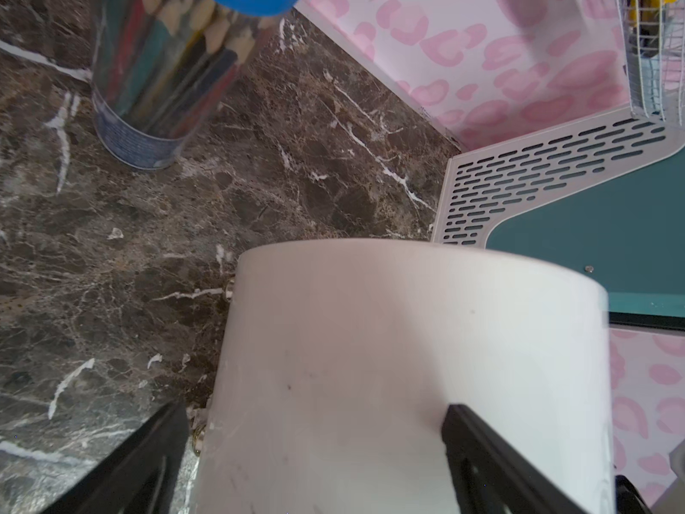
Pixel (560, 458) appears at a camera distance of 10.9 cm.
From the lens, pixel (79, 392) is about 19.4 cm away.
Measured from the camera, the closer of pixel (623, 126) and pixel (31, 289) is pixel (31, 289).
